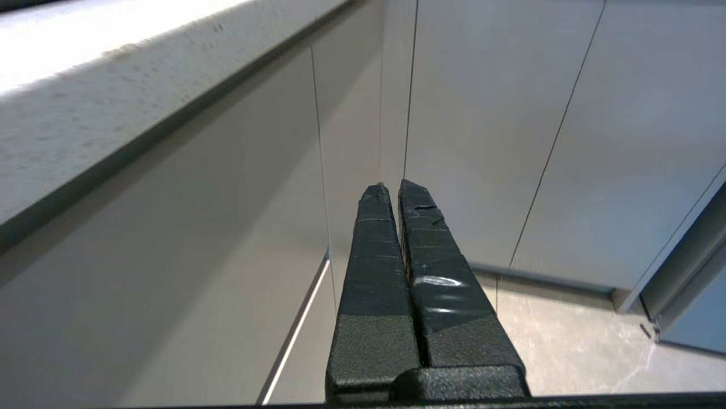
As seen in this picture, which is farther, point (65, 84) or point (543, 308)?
point (543, 308)

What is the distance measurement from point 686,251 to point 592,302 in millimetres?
253

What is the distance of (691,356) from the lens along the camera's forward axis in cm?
89.8

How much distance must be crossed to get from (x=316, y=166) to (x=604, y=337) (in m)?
0.91

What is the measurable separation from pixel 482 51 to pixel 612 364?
797 millimetres

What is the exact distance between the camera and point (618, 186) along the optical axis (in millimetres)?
773

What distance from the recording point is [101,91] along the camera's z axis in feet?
0.45

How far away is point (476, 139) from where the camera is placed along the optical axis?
2.587ft

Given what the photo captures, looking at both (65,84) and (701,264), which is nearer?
(65,84)

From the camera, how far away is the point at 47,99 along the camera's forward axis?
11.8cm

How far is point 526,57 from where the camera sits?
667 millimetres

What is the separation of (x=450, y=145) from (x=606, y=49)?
32.2cm

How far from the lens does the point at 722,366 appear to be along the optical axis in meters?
0.88

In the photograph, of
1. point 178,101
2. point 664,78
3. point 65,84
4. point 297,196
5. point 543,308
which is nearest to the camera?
point 65,84

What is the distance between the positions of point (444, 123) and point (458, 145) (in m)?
0.06

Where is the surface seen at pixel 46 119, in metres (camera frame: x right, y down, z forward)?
(-0.101, -0.030, 0.119)

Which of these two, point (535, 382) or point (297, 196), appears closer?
point (297, 196)

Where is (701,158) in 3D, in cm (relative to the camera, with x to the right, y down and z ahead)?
(65.6, -9.9, 69.8)

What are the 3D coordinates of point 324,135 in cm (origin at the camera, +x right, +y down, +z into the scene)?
(-4.6, -9.5, 47.1)

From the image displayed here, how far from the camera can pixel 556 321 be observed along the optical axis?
968mm

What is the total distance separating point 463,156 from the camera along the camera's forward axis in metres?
0.82

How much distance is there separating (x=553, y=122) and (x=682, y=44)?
21.7cm

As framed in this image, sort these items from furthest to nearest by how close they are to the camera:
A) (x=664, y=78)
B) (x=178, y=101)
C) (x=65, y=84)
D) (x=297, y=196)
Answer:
(x=664, y=78) → (x=297, y=196) → (x=178, y=101) → (x=65, y=84)
